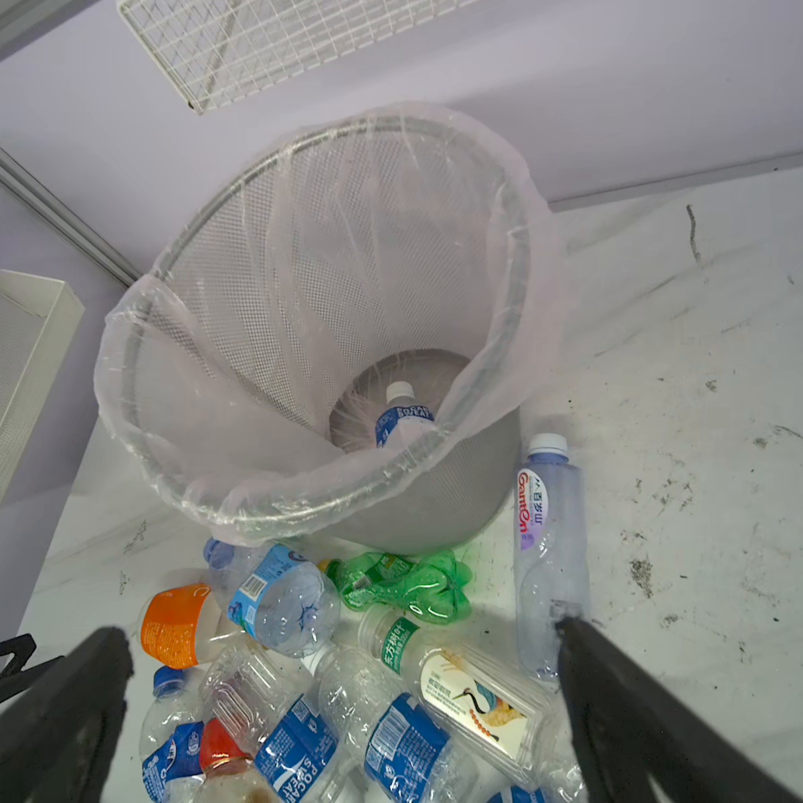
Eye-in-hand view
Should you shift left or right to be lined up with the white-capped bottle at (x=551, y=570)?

Right, no doubt.

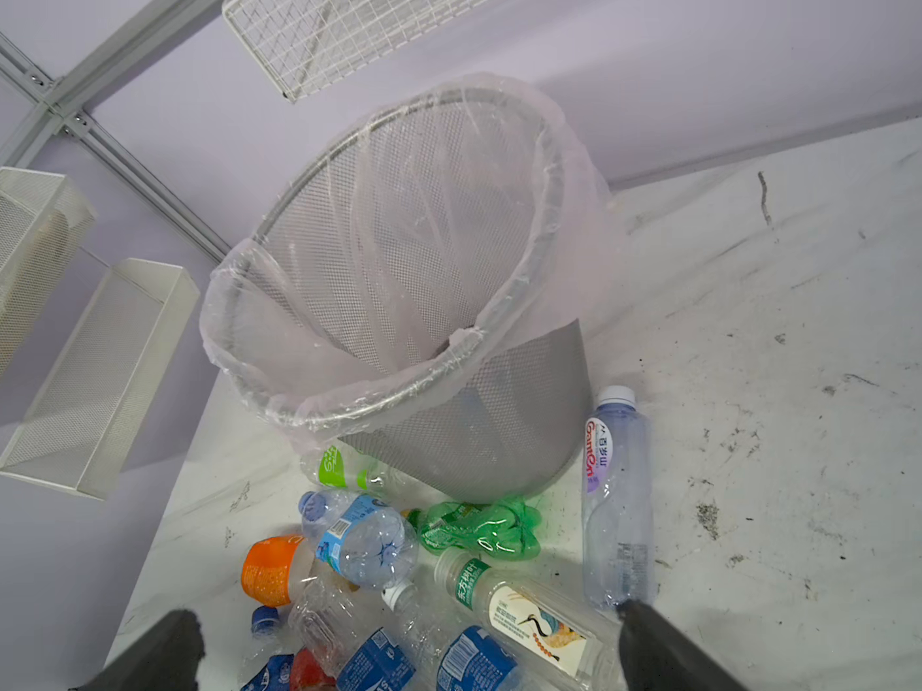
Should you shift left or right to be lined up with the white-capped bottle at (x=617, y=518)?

Right, no doubt.

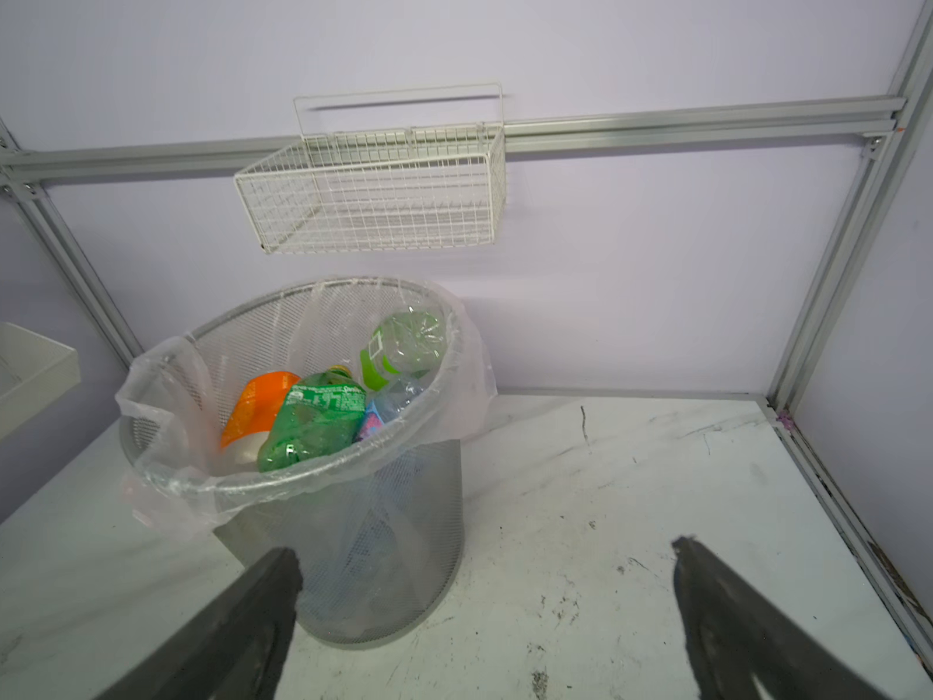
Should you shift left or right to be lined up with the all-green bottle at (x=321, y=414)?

Left, no doubt.

